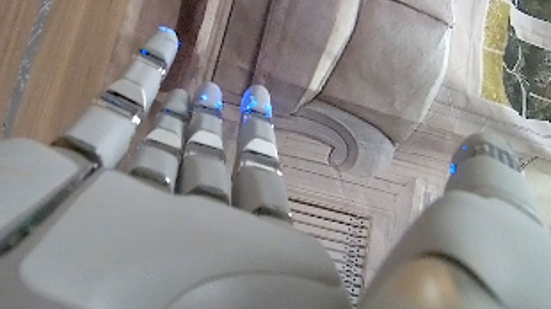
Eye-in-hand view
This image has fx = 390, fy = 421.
Input: Tell which is farther away: the point at (351, 43) or the point at (404, 189).
[a] the point at (404, 189)
[b] the point at (351, 43)
Output: [a] the point at (404, 189)
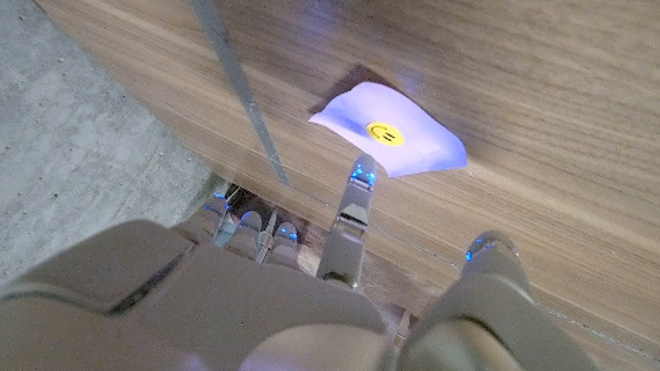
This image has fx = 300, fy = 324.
Input: Tell which is farther away: the point at (259, 114) or the point at (506, 52).
[a] the point at (506, 52)
[b] the point at (259, 114)
Output: [b] the point at (259, 114)
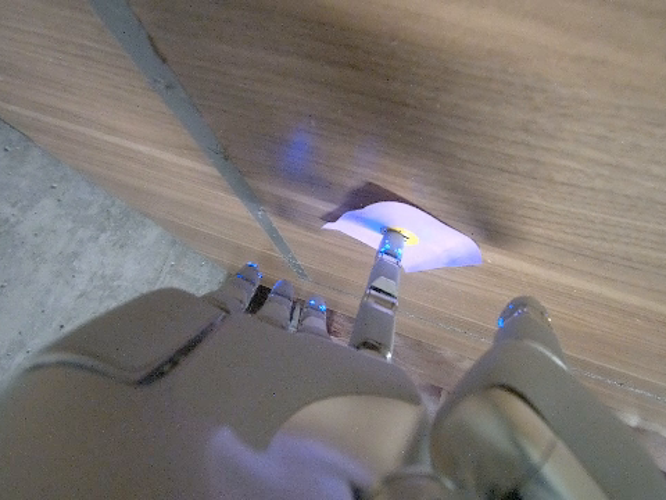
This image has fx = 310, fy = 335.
Input: Tell which is farther away: the point at (590, 61) or the point at (656, 204).
[a] the point at (656, 204)
[b] the point at (590, 61)
Output: [a] the point at (656, 204)
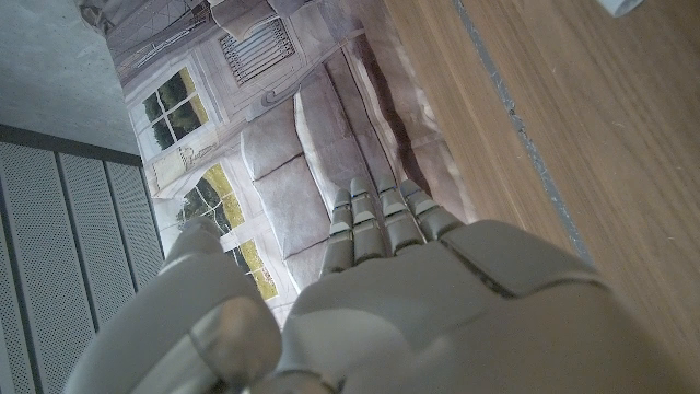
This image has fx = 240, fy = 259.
Input: Tell which is farther away: the point at (628, 22) or the point at (219, 90).
[a] the point at (219, 90)
[b] the point at (628, 22)
Output: [a] the point at (219, 90)
